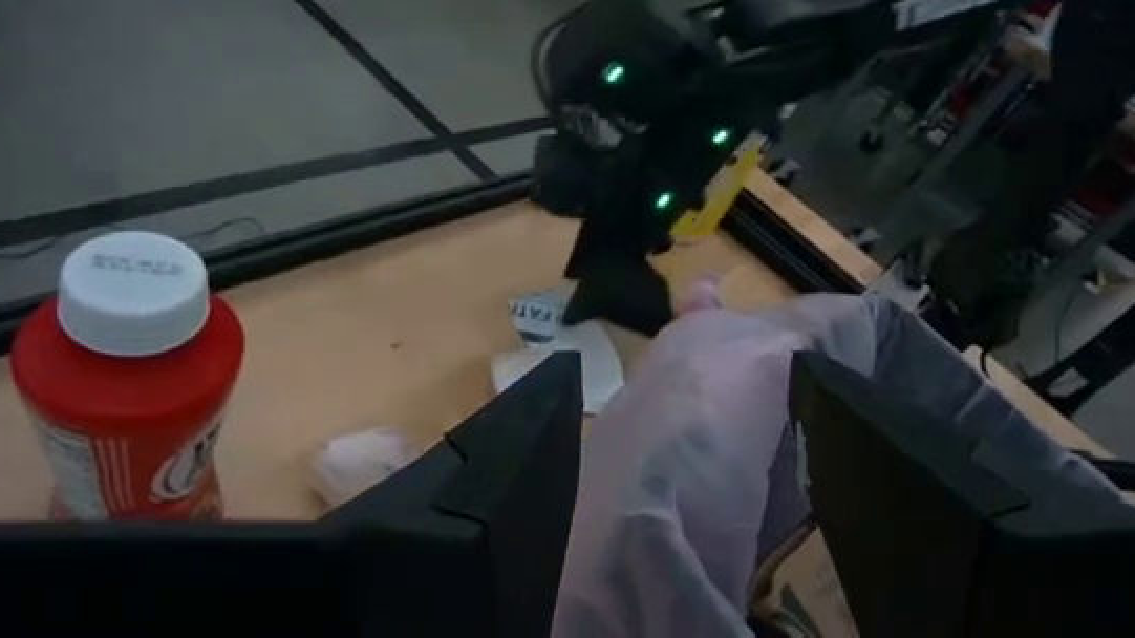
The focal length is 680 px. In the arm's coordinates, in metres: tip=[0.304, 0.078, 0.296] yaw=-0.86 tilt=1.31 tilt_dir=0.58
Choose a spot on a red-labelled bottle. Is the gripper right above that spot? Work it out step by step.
Red-labelled bottle: pixel (129, 345)
Where the gripper would land: below the picture
Offset right in the picture ≈ -0.121 m
Offset up in the picture ≈ 0.079 m
Picture right, in the arm's axes = (cos(yaw), sin(yaw)) = (cos(-0.86), sin(-0.86)) = (0.652, -0.758)
Picture up, in the arm's axes = (-sin(yaw), cos(yaw)) = (0.758, 0.652)
Move = offset right × picture right + offset up × picture up = -0.121 × (0.652, -0.758) + 0.079 × (0.758, 0.652) = (-0.019, 0.143) m
Goal = tip + move = (0.304, 0.078) + (-0.019, 0.143) = (0.285, 0.221) m
Distance to move = √((-0.019)² + 0.143²) = 0.144 m
Lined up (within 0.02 m)? 0.144 ≥ 0.02, so no
